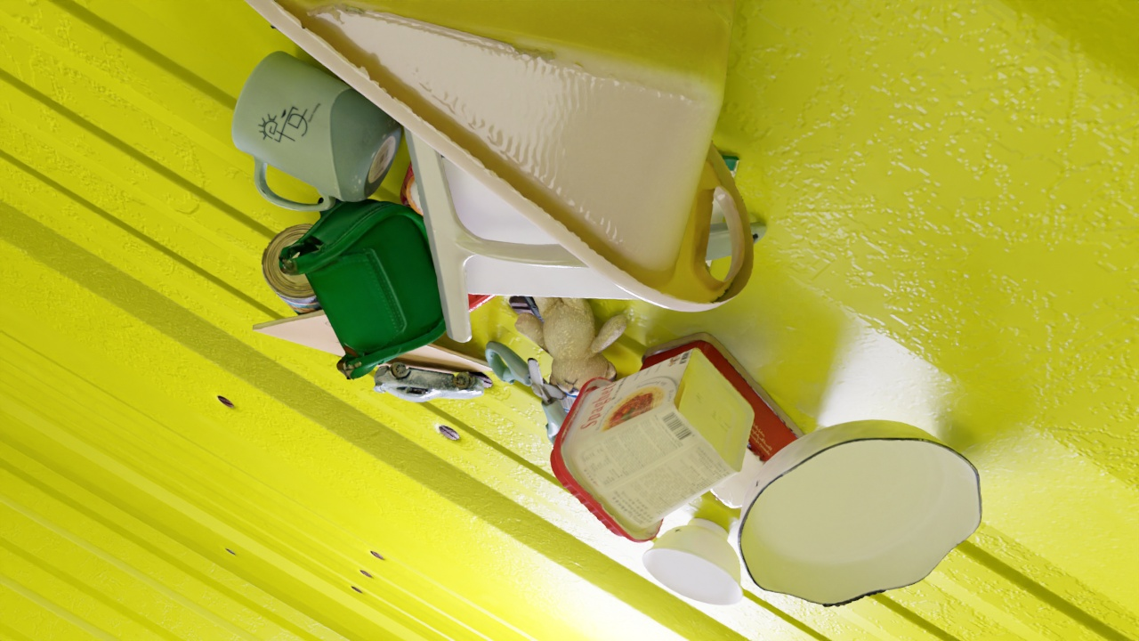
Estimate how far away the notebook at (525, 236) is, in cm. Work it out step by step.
Endpoints: (458, 240), (748, 233)
Real span ≈ 21.3 cm
Span in pixels = √((748 - 458)² + (240 - 233)²) = 290 px
Focal length ≈ 820 px
Distance = focal length · real span / span in pixels = 820 · 21.3 / 290 = 60.2 cm
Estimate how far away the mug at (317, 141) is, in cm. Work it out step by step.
Endpoints: (236, 102), (380, 184)
Real span ≈ 13.1 cm
Span in pixels = √((380 - 236)² + (184 - 102)²) = 166 px
Distance = focal length · real span / span in pixels = 820 · 13.1 / 166 = 64.7 cm
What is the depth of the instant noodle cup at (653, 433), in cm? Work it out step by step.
Endpoints: (575, 497), (726, 379)
Real span ≈ 15.0 cm
Span in pixels = √((726 - 575)² + (497 - 379)²) = 192 px
Distance = focal length · real span / span in pixels = 820 · 15.0 / 192 = 64.1 cm
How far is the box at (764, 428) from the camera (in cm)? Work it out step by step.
Endpoints: (649, 348), (760, 470)
Real span ≈ 14.7 cm
Span in pixels = √((760 - 649)² + (470 - 348)²) = 165 px
Distance = focal length · real span / span in pixels = 820 · 14.7 / 165 = 73.1 cm
